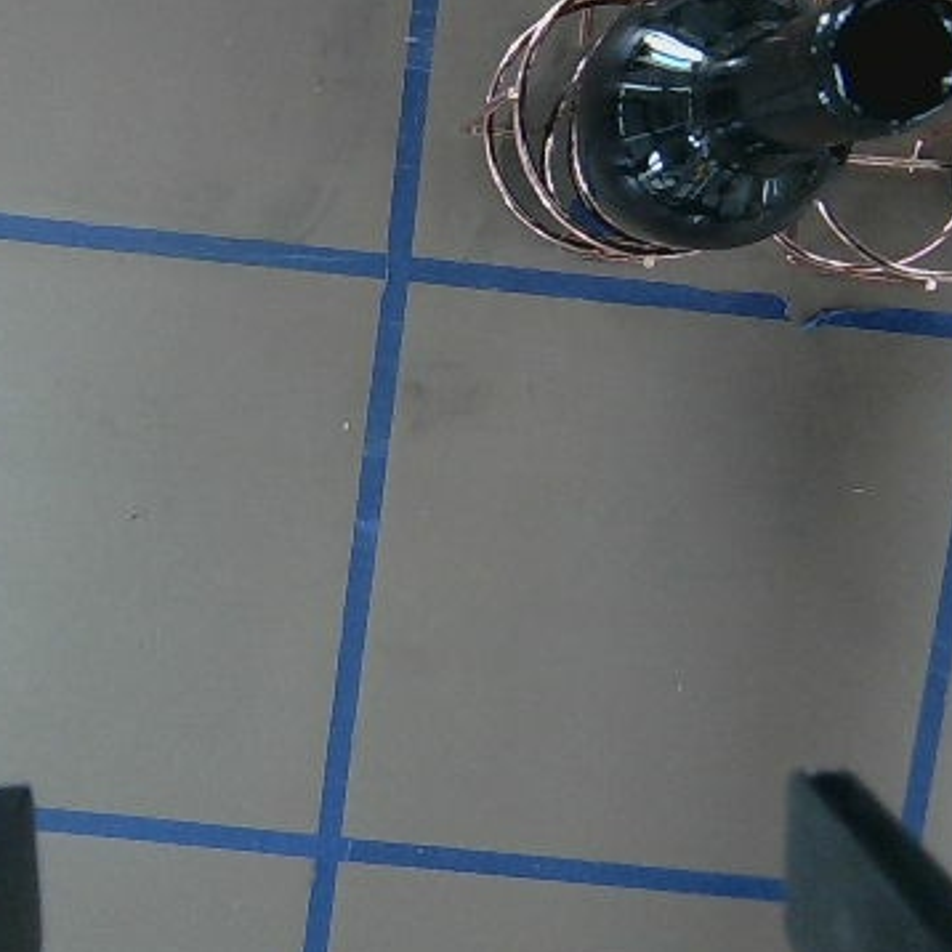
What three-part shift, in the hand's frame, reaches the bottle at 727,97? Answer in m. right 0.082 m, then up 0.105 m, then forward 0.129 m
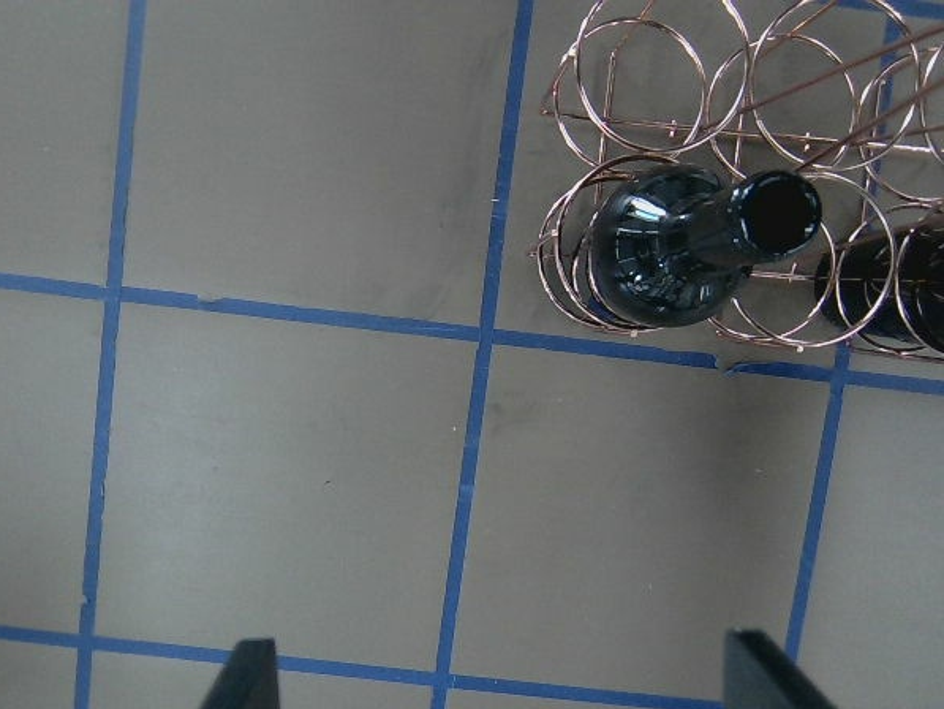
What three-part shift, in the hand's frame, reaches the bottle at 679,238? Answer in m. right 0.080 m, then up 0.102 m, then forward 0.133 m
